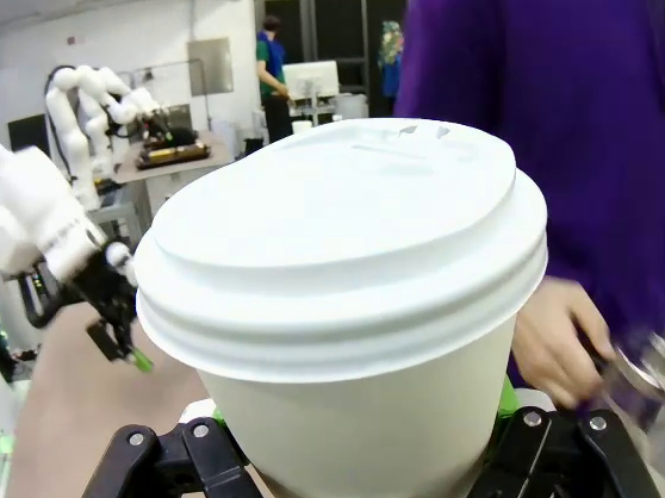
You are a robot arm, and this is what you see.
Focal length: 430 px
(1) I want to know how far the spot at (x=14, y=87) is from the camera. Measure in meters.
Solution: I'd estimate 4.445 m.
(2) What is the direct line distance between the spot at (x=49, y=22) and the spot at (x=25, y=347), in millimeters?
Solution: About 4956 mm.
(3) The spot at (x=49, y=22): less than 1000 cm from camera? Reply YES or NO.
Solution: YES
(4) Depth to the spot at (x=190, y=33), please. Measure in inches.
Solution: The spot at (x=190, y=33) sits about 212.3 in away.
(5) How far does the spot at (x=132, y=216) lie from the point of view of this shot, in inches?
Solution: The spot at (x=132, y=216) sits about 81.1 in away.
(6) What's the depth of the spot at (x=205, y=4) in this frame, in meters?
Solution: 5.297 m from the camera.
